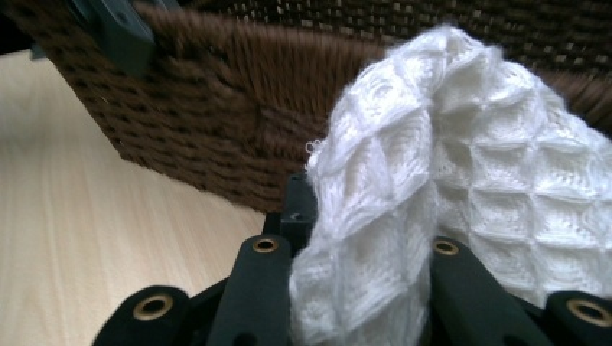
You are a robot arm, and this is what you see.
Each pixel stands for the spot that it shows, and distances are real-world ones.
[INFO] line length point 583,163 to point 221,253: 16.7 cm
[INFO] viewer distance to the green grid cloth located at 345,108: no green grid cloth in view
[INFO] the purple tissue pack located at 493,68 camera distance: no purple tissue pack in this image
